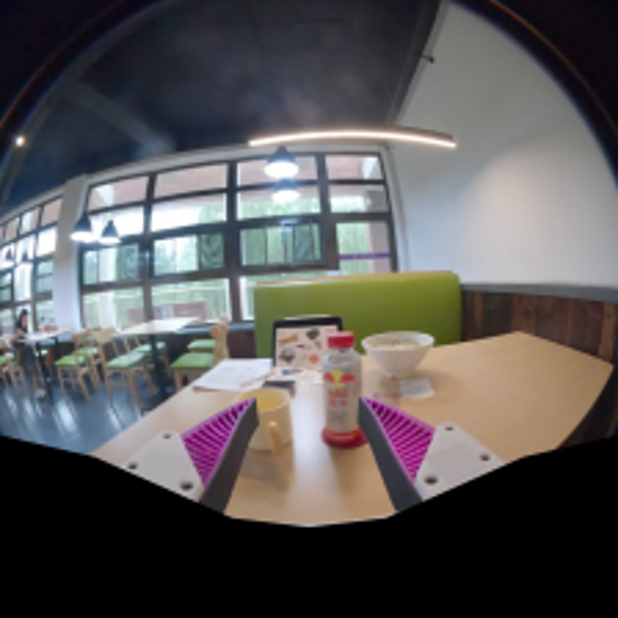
deeper of the surface at (431, 326) and the surface at (313, 478): surface at (431, 326)
depth reading for the surface at (263, 158) (feet): 10.0
the surface at (426, 205) distance from lens (feet): 7.3
range the surface at (431, 326) to the surface at (415, 188) (feet): 6.4
straight-line distance the surface at (426, 205) to the surface at (263, 158) (feet): 7.8
the surface at (415, 188) camera range (feet): 8.1
measured depth of the surface at (467, 260) (feet): 5.2
the surface at (282, 122) distance to camera (feet): 8.1
